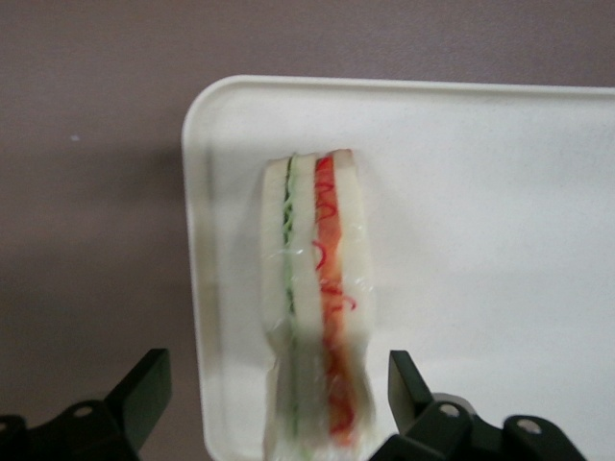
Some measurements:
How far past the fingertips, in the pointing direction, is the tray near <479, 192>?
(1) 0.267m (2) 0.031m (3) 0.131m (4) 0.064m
4
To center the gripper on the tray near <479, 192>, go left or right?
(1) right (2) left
1
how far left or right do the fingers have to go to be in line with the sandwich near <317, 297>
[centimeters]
1.5cm to the right.
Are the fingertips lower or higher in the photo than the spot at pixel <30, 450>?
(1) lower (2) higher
2
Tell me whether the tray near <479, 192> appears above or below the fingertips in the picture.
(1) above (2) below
1
